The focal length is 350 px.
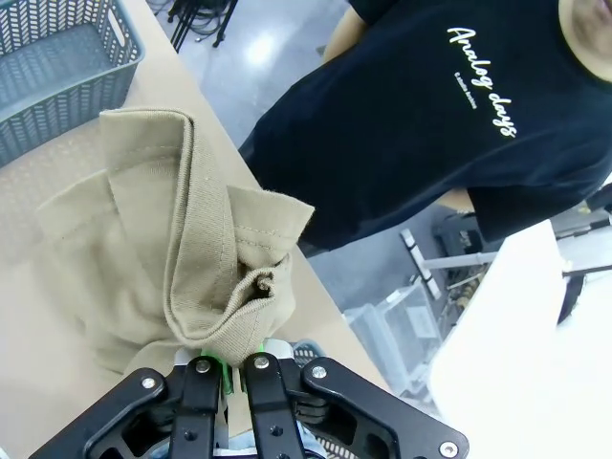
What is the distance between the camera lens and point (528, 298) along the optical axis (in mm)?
1096

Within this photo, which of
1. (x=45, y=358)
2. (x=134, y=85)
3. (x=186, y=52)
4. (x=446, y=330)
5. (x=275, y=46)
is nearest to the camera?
(x=45, y=358)

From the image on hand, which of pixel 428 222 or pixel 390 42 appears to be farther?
pixel 428 222

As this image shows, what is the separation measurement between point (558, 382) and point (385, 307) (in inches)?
44.05

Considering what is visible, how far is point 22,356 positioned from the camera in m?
0.336

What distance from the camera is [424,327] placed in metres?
1.876

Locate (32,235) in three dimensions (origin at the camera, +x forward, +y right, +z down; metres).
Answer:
(0.376, -0.380, -0.002)

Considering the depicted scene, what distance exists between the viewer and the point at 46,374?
35.0cm

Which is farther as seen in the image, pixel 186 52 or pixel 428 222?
pixel 428 222

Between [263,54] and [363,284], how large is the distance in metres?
1.383

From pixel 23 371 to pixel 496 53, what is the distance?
715 millimetres

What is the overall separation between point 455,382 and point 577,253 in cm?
211.2

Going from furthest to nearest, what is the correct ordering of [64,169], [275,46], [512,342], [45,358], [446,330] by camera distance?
[446,330], [275,46], [512,342], [64,169], [45,358]

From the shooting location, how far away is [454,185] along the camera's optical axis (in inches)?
17.37

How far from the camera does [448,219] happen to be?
219.4 cm

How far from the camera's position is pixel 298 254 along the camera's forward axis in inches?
23.47

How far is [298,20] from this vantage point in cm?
195.9

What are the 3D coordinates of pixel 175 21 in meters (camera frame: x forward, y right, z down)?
(1.485, -0.683, -1.128)

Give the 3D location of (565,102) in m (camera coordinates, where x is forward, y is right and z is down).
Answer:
(0.296, 0.296, -0.153)

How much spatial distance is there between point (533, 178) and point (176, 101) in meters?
0.553

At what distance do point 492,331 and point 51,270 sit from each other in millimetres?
1080

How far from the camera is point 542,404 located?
4.483ft

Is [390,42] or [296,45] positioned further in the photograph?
[296,45]
